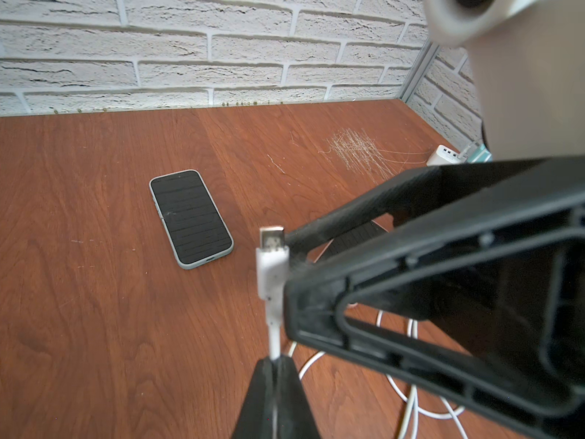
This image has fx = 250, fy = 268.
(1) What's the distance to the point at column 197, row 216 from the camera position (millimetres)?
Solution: 331 mm
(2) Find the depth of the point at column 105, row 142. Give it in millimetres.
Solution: 379 mm
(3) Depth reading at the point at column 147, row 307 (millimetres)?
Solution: 256 mm
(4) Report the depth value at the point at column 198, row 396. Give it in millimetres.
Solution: 224 mm
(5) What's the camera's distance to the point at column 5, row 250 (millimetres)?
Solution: 252 mm
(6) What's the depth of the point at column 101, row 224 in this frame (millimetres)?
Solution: 297 mm
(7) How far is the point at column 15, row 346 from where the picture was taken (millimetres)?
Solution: 208 mm
